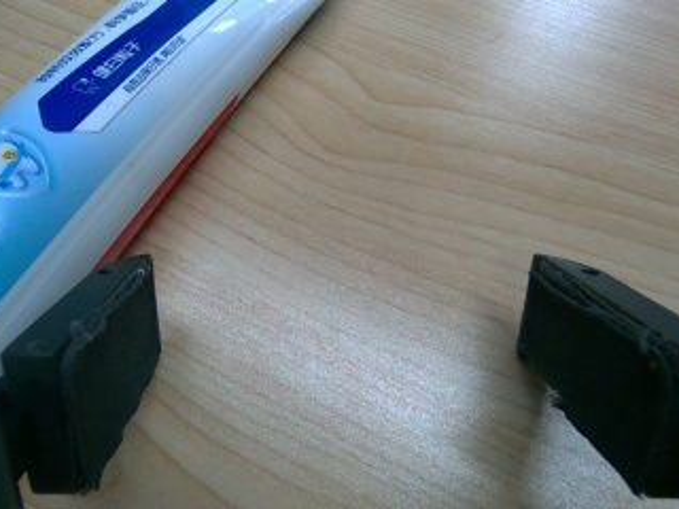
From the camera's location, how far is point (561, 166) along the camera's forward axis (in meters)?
0.134

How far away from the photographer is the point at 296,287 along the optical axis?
0.367 ft

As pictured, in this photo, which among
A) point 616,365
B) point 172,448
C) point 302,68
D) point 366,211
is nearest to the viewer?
point 616,365

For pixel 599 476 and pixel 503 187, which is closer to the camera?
pixel 599 476

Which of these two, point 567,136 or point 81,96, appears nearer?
point 81,96

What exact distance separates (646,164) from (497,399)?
0.084 meters

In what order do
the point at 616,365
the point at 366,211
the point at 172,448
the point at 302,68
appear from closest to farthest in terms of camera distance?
the point at 616,365, the point at 172,448, the point at 366,211, the point at 302,68

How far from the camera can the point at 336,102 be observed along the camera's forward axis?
0.141 meters

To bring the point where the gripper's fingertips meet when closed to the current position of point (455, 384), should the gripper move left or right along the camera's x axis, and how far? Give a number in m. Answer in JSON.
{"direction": "right", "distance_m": 0.027}

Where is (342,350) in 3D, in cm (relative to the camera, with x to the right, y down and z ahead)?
(0.1, 2.2, 10.5)

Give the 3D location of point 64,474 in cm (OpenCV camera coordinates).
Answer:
(-3.6, 2.9, 5.8)

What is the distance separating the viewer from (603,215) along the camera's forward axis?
0.128 meters

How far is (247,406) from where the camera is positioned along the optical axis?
98 millimetres

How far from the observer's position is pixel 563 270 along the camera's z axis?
8.4cm

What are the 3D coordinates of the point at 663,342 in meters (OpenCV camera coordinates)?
(0.043, 0.012, 0.065)

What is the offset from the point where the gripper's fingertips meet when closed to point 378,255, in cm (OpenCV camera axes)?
(1.1, -0.6, 0.5)

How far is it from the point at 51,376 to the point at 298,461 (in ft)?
0.181

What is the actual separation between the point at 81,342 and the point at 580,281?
0.078 m

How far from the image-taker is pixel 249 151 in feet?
0.427

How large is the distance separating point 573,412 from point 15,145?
0.113 m

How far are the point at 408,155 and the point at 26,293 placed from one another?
0.327 feet

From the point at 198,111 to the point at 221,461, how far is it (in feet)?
0.266

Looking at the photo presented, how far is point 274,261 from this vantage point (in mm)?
115

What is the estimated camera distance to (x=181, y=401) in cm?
9.7

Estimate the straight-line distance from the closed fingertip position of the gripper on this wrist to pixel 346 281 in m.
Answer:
0.003

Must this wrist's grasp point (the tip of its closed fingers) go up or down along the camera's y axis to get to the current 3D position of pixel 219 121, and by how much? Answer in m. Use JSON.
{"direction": "up", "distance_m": 0.043}
